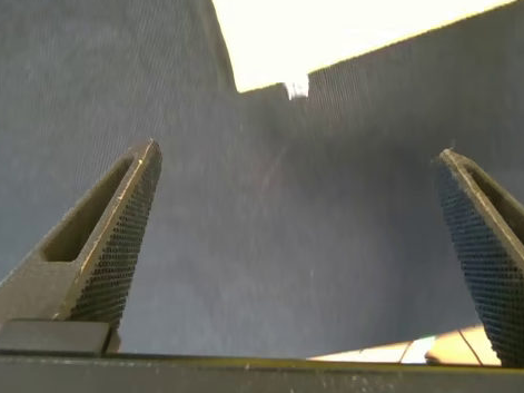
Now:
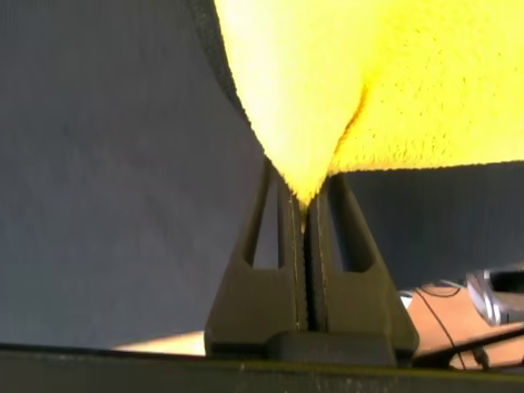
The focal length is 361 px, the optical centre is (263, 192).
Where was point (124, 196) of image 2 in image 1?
[156, 253]
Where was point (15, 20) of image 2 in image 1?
[71, 115]
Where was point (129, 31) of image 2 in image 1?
[163, 123]
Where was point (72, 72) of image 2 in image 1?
[116, 155]
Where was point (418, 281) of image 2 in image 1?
[426, 332]
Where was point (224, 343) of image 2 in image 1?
on the gripper
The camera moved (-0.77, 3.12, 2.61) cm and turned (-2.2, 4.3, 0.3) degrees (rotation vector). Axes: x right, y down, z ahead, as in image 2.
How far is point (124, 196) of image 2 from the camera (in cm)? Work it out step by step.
Same point in image 1: (156, 253)
Lens distortion: small
Corrected for the turn = (156, 253) rotated by (2.2, -4.3, -0.3) degrees = (127, 241)
Shift in y = 241 − 196 = 45 px
Pixels from centre = 241 − 192 = 49 px
Depth = (focal length × move down − pixels from centre × move ahead) ÷ shift = (361 × 3.12 − 49 × 2.61) ÷ 45 = (1126.32 − 127.89) ÷ 45 = 998.43 ÷ 45 = 22.2 cm
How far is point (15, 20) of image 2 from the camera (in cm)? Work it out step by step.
Same point in image 1: (71, 115)
Lens distortion: small
Corrected for the turn = (71, 115) rotated by (2.2, -4.3, -0.3) degrees = (32, 98)
Shift in y = 98 − 20 = 78 px
Pixels from centre = 98 − 192 = -94 px
Depth = (focal length × move down − pixels from centre × move ahead) ÷ shift = (361 × 3.12 − (-94) × 2.61) ÷ 78 = (1126.32 − (-245.34)) ÷ 78 = 1371.66 ÷ 78 = 17.6 cm
